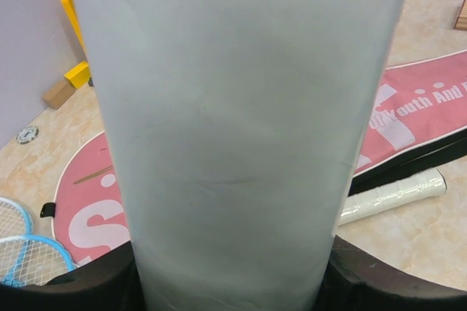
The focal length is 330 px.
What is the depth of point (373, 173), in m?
0.37
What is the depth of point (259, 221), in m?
0.07
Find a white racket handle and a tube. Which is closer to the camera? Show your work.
White racket handle: pixel (423, 185), depth ≈ 34.4 cm
Tube: pixel (237, 77), depth ≈ 5.6 cm
Comparison: 5.6 < 34.4
Closer: tube
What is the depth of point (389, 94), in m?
0.42
